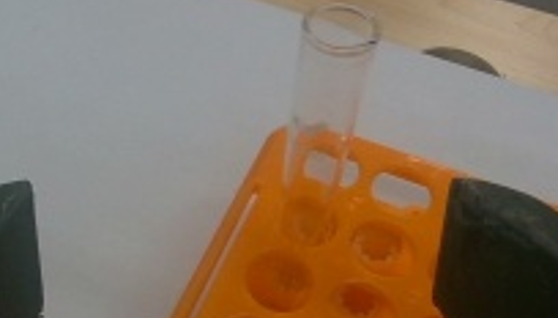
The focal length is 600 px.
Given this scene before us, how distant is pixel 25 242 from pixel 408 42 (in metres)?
0.30

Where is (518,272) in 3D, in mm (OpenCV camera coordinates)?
(33, 16, 86)

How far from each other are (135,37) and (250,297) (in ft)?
0.59

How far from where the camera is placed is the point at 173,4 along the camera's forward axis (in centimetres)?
31.2

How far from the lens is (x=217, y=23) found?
307mm

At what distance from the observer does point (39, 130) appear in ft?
0.80

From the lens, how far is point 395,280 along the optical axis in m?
0.16

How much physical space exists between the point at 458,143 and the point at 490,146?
0.01 meters

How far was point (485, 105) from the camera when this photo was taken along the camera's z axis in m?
0.29

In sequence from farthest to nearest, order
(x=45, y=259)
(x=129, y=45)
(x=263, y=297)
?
(x=129, y=45)
(x=45, y=259)
(x=263, y=297)

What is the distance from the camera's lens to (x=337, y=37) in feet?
0.40

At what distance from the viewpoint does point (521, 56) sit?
358mm

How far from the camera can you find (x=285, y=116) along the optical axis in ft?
0.88

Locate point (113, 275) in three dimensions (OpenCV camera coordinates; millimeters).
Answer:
(-59, 41, 203)

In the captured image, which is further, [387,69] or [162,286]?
[387,69]

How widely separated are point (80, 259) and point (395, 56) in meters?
0.18

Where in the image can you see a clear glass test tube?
(329, 80)

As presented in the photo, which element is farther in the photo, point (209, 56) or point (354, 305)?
point (209, 56)
